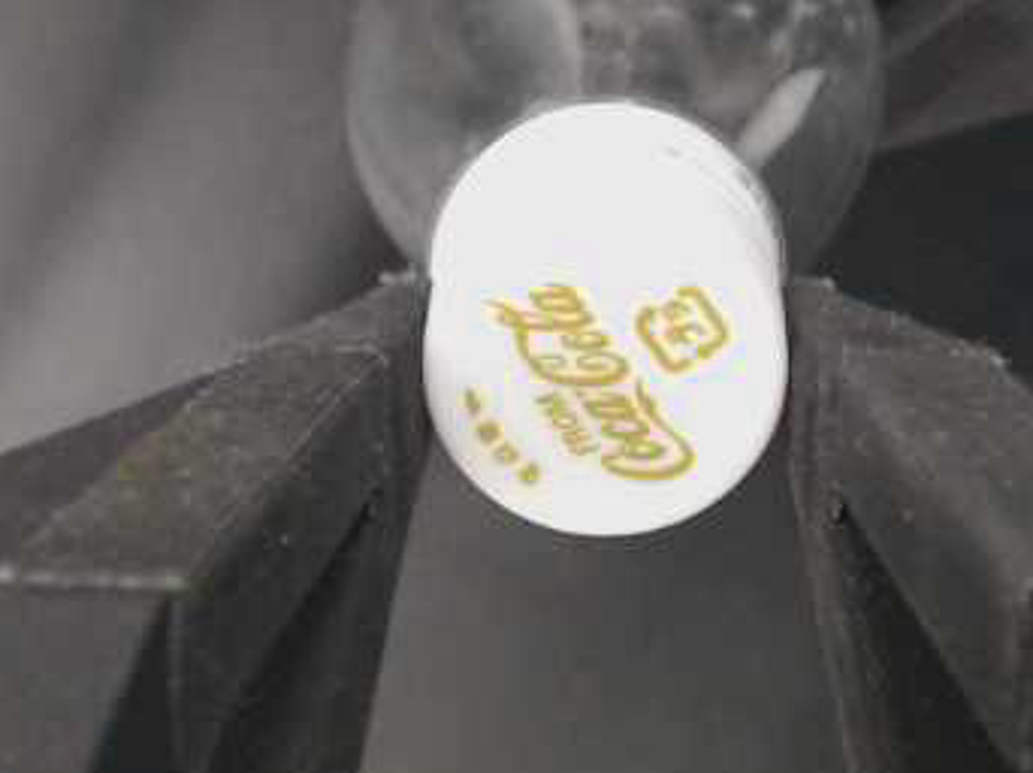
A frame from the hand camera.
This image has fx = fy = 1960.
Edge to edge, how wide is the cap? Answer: About 2.7 centimeters.
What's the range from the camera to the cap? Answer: About 14.9 centimeters.
